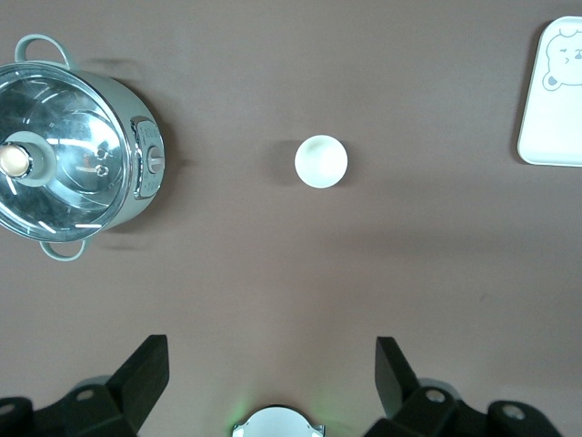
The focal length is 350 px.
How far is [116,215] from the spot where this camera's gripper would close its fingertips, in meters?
0.42

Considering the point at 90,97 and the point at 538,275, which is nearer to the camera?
the point at 90,97

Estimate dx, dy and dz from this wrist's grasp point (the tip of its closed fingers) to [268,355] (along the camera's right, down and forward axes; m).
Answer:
(-0.039, 0.200, 0.529)

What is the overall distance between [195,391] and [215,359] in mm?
89

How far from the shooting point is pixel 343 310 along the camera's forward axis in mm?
666

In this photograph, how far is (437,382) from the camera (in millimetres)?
697

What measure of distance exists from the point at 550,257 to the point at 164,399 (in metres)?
0.80

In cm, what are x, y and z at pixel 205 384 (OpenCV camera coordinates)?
(-18.1, 33.0, 71.5)

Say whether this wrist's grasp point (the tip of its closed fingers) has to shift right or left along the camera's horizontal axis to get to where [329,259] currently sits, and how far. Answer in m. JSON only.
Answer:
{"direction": "right", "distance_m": 0.075}

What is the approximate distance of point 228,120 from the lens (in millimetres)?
588

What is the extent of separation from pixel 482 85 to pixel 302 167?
0.32 m

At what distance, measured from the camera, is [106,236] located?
25.30 inches

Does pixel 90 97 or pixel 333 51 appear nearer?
pixel 90 97

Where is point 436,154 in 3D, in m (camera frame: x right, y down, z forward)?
(0.241, -0.115, 0.592)

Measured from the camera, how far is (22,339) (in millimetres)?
699

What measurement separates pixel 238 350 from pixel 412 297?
1.148 ft

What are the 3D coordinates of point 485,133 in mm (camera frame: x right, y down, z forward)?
(317, -148, 581)

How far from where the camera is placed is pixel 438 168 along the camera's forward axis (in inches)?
23.54

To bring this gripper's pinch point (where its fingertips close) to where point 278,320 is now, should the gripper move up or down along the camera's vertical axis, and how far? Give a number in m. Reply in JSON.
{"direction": "down", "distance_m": 0.126}

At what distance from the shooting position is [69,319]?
2.252ft

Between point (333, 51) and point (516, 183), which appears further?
point (516, 183)

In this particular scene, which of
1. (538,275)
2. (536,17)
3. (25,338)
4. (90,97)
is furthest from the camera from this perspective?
(25,338)

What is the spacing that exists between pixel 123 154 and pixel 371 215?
404 millimetres

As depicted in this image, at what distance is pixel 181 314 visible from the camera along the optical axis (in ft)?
2.22

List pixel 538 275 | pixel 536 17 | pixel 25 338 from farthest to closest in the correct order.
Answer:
pixel 25 338, pixel 538 275, pixel 536 17

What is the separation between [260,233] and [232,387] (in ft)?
1.09

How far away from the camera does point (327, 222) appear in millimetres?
626
